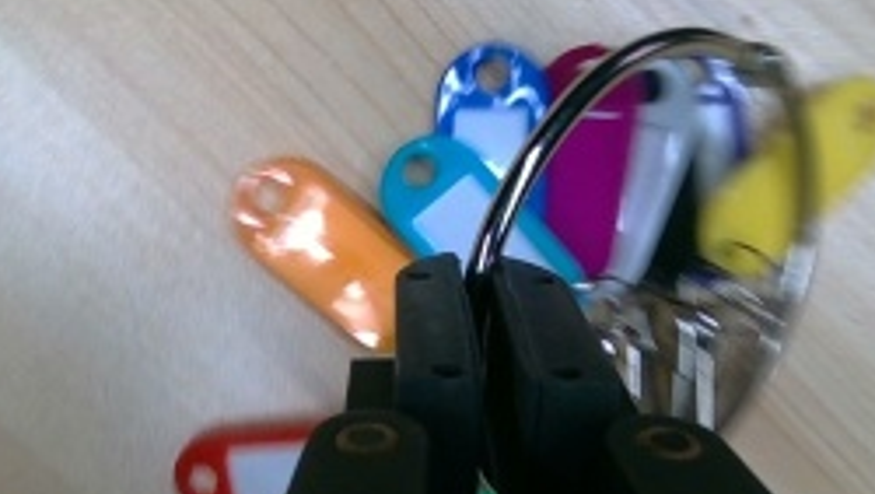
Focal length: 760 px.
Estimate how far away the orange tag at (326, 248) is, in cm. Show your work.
Physical span ≈ 2.2 cm
Edge pixels: (292, 289), (364, 204)
Span in pixels = √((364 - 292)² + (289 - 204)²) = 111 px
Depth = focal length × physical span / span in pixels = 760 × 2.2 / 111 = 15.1 cm
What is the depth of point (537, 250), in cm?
14.5
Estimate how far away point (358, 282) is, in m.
0.149
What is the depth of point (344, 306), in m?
0.150
